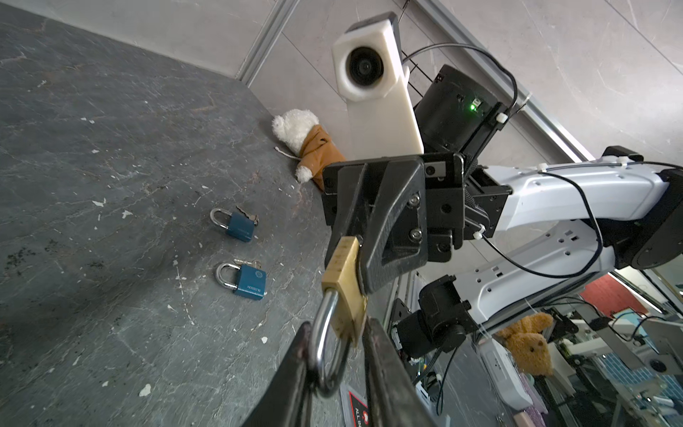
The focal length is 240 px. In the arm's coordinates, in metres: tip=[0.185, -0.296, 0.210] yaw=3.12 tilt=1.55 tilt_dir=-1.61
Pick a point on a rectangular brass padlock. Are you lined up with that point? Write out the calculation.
Rectangular brass padlock: at (340, 279)
Spot straight below the gripper: (339, 340)
Offset right in the image ~ -0.013 m
Offset up in the image ~ 0.008 m
Image right, in the arm's axes = (cos(yaw), sin(yaw)) = (cos(3.12), sin(3.12)) = (-1.000, 0.022)
Image up, in the arm's axes = (-sin(yaw), cos(yaw)) = (-0.022, -1.000)
Move = offset right * image right + offset up * image up = -0.013 * (-1.000, 0.022) + 0.008 * (-0.022, -1.000) = (0.013, -0.008) m
Target = tip + move = (0.185, -0.296) + (0.013, -0.008) = (0.198, -0.304) m
Length of the move = sqrt(0.013**2 + (-0.008)**2) = 0.015 m
Lined up (within 0.02 m)? 0.015 < 0.02, so yes
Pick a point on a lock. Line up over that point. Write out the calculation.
Lock: at (250, 288)
Spot straight below the gripper: (339, 340)
Offset right in the image ~ 0.001 m
Offset up in the image ~ 0.154 m
Image right, in the arm's axes = (cos(yaw), sin(yaw)) = (cos(3.12), sin(3.12)) = (-1.000, 0.022)
Image up, in the arm's axes = (-sin(yaw), cos(yaw)) = (-0.022, -1.000)
Move = offset right * image right + offset up * image up = 0.001 * (-1.000, 0.022) + 0.154 * (-0.022, -1.000) = (-0.004, -0.154) m
Target = tip + move = (0.185, -0.296) + (-0.004, -0.154) = (0.181, -0.450) m
Length of the move = sqrt((-0.004)**2 + (-0.154)**2) = 0.154 m
Lined up before moving (within 0.02 m)? 0.154 >= 0.02, so no
